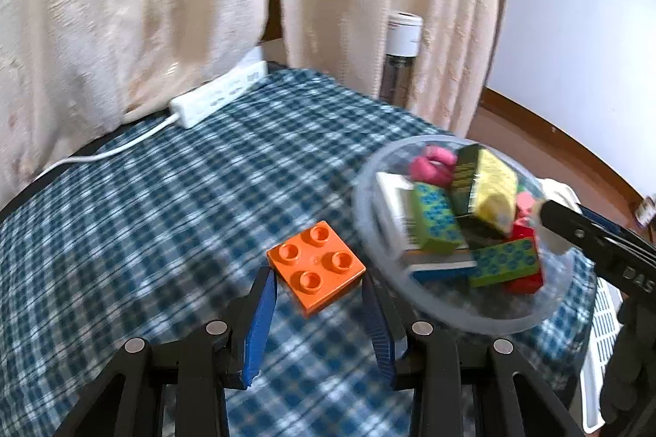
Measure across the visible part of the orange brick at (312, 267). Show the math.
Actual size: about 3.0 cm
Edges: (287, 286), (345, 244)
Size in the image = sqrt((345 - 287)^2 + (286 - 244)^2) = 72 px
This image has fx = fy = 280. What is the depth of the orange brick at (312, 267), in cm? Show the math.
Depth = focal length * actual size / size in the image = 280 * 3.0 / 72 = 11.7 cm
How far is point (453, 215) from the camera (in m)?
0.206
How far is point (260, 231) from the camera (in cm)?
24.1
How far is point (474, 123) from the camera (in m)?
1.881
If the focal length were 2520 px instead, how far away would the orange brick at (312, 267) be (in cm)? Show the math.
Depth = focal length * actual size / size in the image = 2520 * 3.0 / 72 = 105.0 cm
